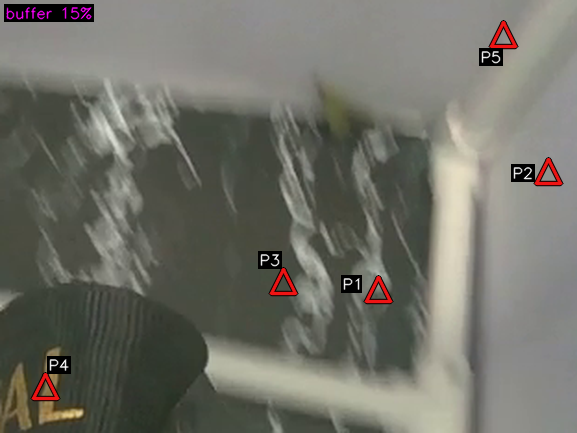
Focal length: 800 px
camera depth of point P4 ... 113 millimeters
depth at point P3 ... 544 millimeters
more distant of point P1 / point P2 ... Point P1
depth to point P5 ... 529 millimeters
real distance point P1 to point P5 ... 180 millimeters
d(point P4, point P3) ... 432 millimeters
